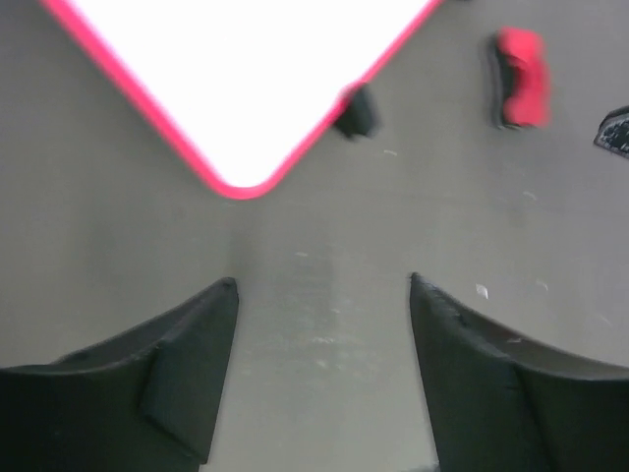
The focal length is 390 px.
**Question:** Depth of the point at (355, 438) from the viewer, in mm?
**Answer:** 239 mm

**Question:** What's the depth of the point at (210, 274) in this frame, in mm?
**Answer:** 210 mm

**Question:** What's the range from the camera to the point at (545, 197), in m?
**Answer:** 0.313 m

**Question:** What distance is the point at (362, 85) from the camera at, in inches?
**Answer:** 8.5 in

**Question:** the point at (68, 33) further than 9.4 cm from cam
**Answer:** yes

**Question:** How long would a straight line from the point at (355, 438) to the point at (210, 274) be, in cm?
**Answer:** 13.6 cm

